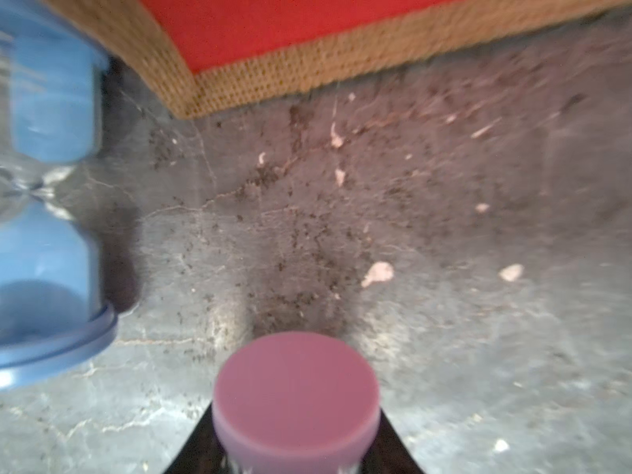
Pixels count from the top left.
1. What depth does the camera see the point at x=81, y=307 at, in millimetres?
approximately 82 mm
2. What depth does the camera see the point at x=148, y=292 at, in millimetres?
approximately 104 mm
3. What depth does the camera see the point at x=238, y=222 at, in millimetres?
approximately 102 mm
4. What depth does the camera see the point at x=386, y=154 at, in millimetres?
approximately 101 mm
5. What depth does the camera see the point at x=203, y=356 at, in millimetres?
approximately 108 mm
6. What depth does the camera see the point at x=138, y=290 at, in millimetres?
approximately 103 mm
